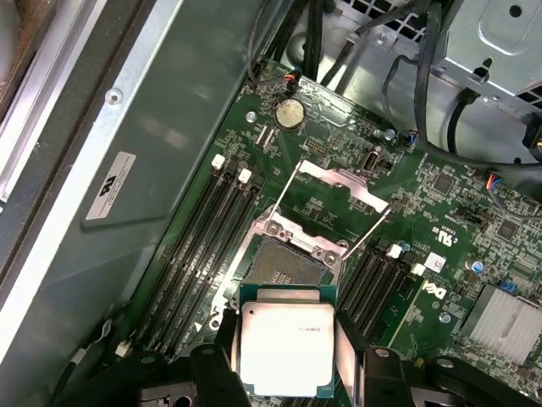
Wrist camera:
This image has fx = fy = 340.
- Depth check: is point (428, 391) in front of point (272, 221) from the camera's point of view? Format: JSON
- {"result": true}
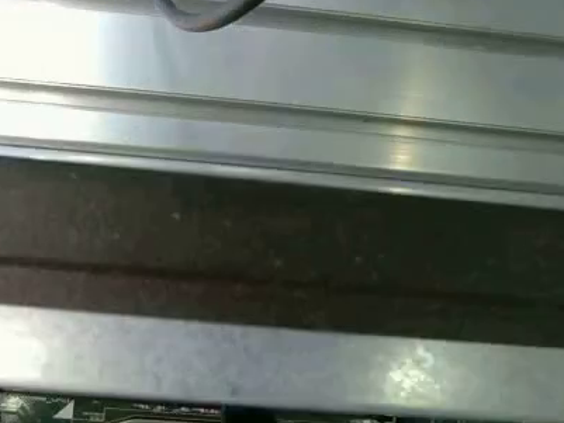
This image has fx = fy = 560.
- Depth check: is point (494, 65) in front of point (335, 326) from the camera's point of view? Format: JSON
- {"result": false}
